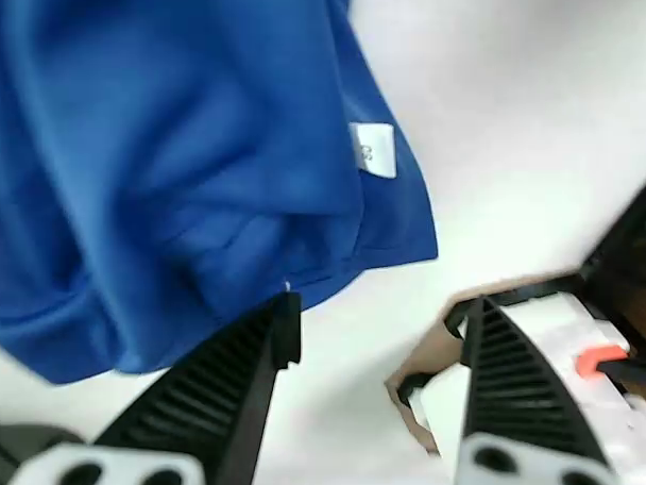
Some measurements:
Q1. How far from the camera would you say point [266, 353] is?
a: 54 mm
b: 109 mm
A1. b

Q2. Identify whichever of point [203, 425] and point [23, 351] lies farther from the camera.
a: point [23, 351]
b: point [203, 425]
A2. a

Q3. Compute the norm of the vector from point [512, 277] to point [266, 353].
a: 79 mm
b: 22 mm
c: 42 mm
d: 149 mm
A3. d

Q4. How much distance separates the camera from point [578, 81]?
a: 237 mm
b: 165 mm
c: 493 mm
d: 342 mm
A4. b

